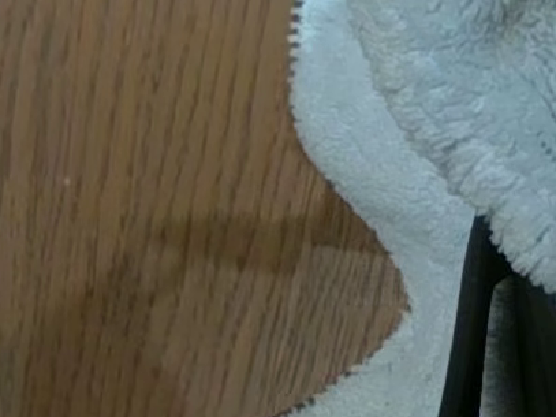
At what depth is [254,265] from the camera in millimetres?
357

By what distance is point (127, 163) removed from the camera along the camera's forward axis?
14.04 inches

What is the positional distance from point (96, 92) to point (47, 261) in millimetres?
74

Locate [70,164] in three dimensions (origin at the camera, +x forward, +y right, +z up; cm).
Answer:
(36.2, -7.7, 1.7)

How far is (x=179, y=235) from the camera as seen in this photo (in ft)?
1.185

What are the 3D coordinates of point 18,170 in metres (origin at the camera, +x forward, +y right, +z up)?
(0.368, -0.096, 0.015)

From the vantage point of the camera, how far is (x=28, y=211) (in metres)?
0.373

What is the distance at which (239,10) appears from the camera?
1.075 feet

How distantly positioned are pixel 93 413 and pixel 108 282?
6.2cm

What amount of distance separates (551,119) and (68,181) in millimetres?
283

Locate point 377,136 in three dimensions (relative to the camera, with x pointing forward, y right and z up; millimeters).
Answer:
(156, 17, 13)

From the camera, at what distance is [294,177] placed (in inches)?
13.45

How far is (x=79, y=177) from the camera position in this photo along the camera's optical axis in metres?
0.363

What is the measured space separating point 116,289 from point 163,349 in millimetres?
31

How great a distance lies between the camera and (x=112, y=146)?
35.6 cm

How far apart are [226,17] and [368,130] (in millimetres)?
184

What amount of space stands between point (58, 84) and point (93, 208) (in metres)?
0.049

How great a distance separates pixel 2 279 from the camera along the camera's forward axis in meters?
0.386
